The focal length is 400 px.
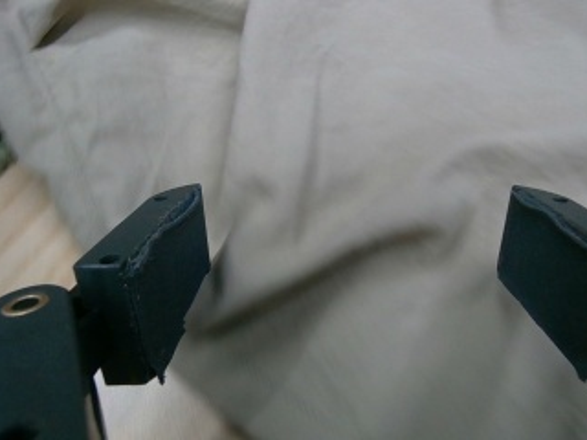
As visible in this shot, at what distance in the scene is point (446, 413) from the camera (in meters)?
0.091

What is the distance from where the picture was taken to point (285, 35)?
12.9 centimetres

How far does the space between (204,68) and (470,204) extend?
0.292ft

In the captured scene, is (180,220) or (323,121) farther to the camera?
(323,121)

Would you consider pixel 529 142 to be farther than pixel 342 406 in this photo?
Yes

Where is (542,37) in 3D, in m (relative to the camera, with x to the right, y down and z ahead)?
(0.093, -0.069, 0.141)

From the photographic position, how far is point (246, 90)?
11.7cm

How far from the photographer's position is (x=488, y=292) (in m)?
0.094

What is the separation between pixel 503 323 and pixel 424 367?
0.022 m

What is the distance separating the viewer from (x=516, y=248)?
8.4 centimetres

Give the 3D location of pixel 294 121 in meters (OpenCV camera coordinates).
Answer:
(0.000, -0.028, 0.113)

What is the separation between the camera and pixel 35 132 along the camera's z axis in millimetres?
128

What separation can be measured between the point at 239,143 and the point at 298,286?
4.2cm

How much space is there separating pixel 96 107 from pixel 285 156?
2.39 inches

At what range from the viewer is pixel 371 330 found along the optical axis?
0.099m

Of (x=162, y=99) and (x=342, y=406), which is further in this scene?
(x=162, y=99)

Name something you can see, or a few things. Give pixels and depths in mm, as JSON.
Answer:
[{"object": "fabric", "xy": [378, 138], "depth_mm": 110}]

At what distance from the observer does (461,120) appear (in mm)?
119
